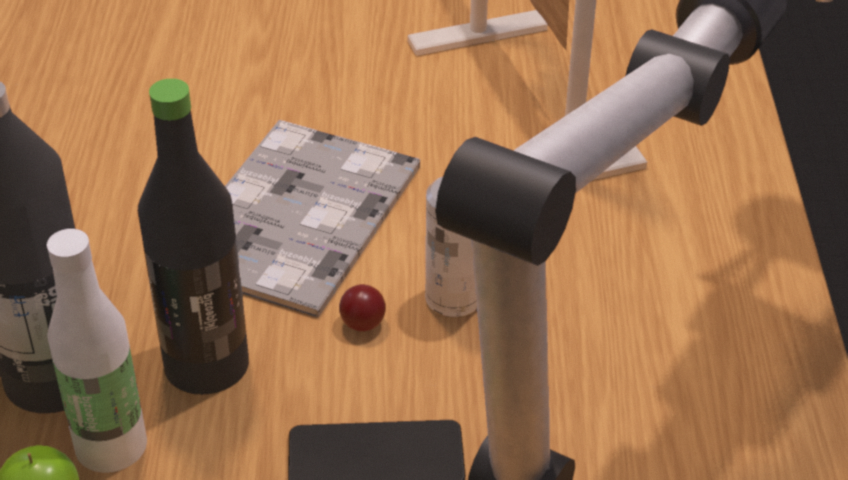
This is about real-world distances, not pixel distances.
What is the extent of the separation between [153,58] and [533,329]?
0.89 meters

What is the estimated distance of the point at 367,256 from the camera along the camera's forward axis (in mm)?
1406

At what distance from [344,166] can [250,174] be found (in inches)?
3.76

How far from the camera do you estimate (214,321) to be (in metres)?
1.22

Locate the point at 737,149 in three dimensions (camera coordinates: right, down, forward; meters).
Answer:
(0.328, -0.095, 1.531)

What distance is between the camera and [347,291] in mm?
1317

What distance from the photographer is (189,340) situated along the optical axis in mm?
1229

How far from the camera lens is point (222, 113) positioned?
5.151ft

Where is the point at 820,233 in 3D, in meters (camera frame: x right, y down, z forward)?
(0.694, -0.011, 2.562)

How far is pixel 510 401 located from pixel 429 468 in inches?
11.42

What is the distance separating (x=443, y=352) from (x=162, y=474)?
27.2cm

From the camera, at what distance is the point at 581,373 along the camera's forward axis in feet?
4.25

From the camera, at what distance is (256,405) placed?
49.86 inches

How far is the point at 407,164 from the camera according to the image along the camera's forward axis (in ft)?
4.89

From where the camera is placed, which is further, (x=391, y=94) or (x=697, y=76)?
(x=391, y=94)

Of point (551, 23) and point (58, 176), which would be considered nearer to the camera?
point (58, 176)

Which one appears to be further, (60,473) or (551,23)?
(551,23)
